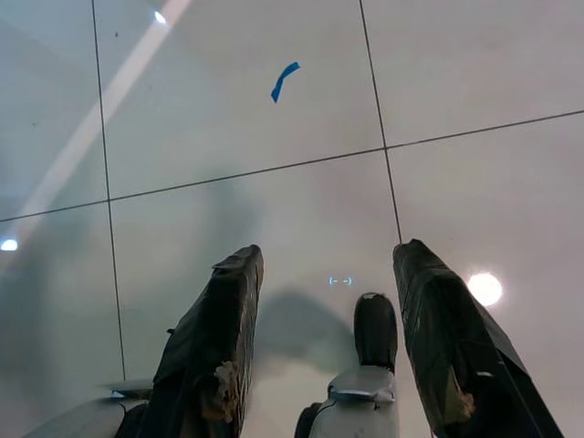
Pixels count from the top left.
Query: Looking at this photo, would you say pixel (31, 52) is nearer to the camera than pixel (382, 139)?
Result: no
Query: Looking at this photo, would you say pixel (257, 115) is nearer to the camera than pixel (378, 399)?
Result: no
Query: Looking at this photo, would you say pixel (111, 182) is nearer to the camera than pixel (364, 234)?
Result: no
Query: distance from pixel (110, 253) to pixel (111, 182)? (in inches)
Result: 6.1
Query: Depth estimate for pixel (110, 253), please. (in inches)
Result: 31.5
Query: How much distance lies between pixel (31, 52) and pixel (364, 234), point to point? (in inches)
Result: 35.6
